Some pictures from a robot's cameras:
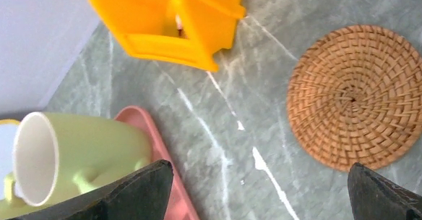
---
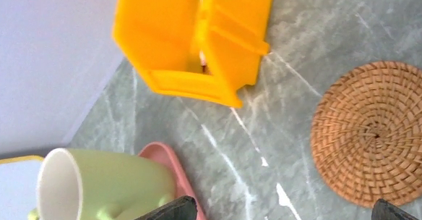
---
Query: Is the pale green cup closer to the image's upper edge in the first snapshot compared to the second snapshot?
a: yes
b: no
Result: a
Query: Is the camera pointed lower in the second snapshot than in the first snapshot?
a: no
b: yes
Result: a
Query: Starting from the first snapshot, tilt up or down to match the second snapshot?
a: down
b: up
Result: b
